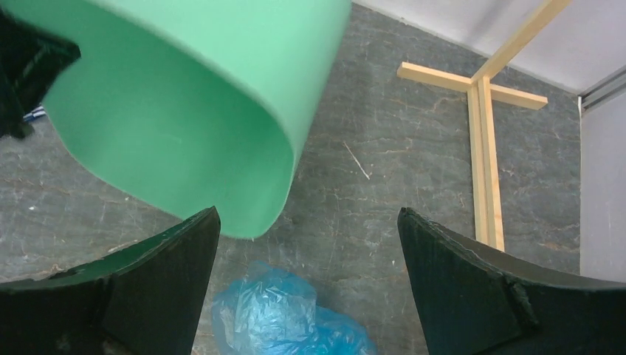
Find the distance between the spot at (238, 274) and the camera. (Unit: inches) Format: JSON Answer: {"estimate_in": 15.6}
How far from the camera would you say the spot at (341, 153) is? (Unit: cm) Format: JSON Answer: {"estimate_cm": 47.9}
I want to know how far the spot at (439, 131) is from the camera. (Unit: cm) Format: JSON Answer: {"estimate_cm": 52.1}
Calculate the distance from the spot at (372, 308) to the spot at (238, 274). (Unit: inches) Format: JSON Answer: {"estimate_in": 6.9}
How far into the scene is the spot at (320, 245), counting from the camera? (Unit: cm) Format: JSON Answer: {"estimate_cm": 42.4}
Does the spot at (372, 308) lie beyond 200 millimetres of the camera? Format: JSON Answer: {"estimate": true}
